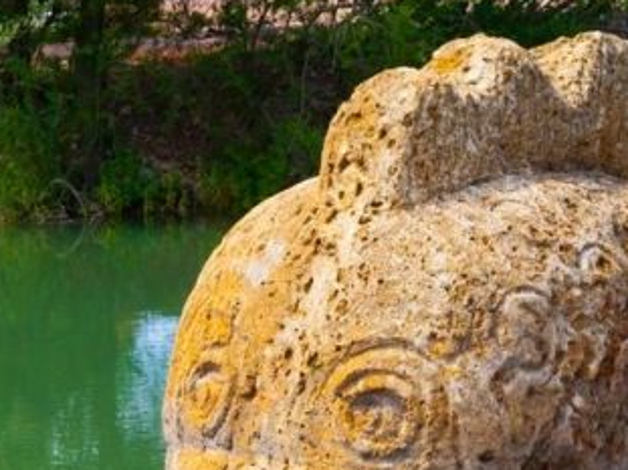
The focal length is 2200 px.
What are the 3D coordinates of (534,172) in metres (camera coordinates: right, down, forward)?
(0.65, -0.18, 6.58)

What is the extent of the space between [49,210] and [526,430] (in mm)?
19982

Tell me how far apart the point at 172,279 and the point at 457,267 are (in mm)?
14840

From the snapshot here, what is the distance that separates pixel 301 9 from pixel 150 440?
486 inches

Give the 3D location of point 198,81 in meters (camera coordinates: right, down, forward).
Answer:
(-1.36, -1.81, 26.00)

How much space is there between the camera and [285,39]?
2511 cm

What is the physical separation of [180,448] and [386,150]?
106 centimetres

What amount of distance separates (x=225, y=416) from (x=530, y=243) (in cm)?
99

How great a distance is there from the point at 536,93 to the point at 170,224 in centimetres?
1852

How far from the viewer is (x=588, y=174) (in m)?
6.75

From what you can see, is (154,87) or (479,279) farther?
(154,87)

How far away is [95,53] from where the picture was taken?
25282 millimetres

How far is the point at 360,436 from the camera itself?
5962 millimetres

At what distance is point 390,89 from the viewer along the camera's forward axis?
20.9ft

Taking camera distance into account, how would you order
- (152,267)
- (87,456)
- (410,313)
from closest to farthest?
(410,313), (87,456), (152,267)

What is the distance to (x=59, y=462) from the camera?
12696 millimetres

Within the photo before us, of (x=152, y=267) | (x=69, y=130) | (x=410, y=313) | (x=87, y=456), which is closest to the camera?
(x=410, y=313)

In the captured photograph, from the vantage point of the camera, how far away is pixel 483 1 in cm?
2641

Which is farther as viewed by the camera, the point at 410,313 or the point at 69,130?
the point at 69,130

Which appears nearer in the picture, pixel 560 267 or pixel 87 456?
pixel 560 267

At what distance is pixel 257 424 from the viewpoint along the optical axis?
20.2 feet

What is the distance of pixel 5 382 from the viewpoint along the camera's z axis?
15659 mm

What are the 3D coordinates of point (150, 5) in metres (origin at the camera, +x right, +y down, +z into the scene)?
(-1.86, -2.62, 25.06)
